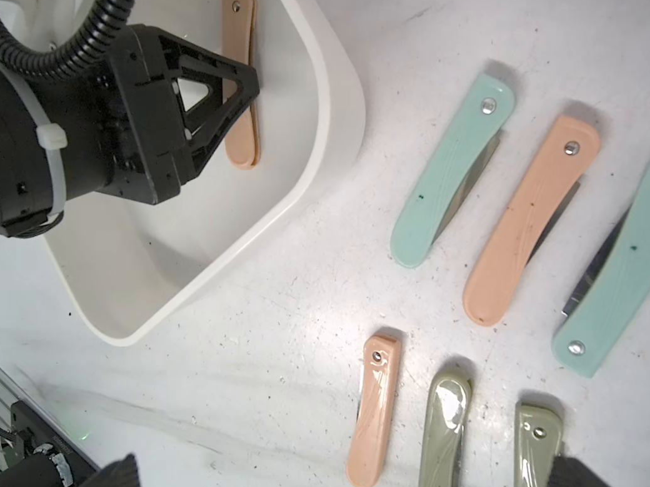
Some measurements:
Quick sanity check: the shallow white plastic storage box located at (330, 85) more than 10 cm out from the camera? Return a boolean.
True
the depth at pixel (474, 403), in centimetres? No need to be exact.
About 23 cm
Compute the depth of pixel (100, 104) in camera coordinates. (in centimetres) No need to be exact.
About 18 cm
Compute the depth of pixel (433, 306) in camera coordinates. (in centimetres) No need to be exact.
About 23 cm
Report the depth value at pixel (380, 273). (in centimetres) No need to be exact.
About 24 cm
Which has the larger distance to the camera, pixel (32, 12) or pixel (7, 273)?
Pixel (7, 273)
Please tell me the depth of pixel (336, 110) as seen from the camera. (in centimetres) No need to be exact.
About 18 cm
